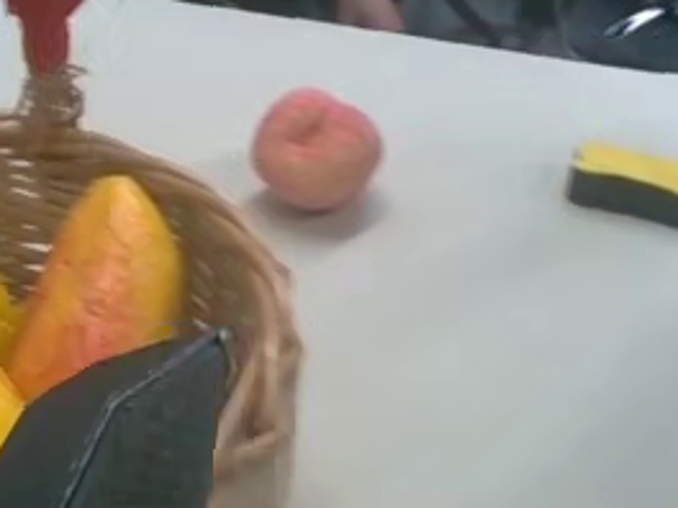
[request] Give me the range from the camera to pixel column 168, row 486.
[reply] I'd estimate 8.5 cm.
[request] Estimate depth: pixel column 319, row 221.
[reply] It's 51.2 cm away.
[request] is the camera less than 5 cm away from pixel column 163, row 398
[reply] no
